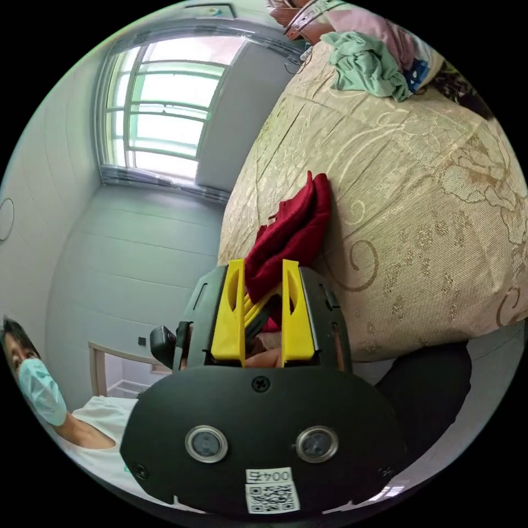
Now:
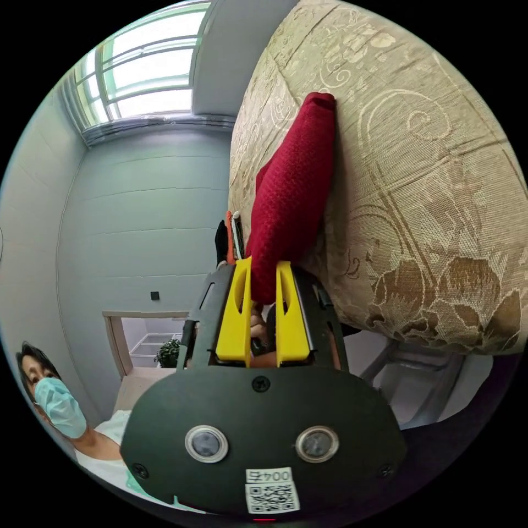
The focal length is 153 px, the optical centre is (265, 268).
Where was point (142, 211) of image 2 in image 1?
[140, 263]
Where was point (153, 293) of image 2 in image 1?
[140, 339]
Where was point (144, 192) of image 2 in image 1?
[145, 246]
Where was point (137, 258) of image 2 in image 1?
[129, 303]
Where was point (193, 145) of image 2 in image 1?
[191, 212]
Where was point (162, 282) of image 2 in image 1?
[149, 329]
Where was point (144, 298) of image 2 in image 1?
[131, 340]
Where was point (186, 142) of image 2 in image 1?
[186, 208]
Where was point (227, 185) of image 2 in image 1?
[215, 253]
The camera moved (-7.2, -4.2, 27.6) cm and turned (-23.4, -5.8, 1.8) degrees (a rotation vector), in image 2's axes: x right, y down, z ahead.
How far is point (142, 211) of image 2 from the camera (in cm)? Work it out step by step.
Same point in image 1: (140, 263)
Lens distortion: too large to triangulate
Depth by eye ~ 142.1 cm
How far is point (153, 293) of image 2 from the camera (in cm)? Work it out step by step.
Same point in image 1: (140, 339)
Lens distortion: too large to triangulate
Depth by eye ~ 146.5 cm
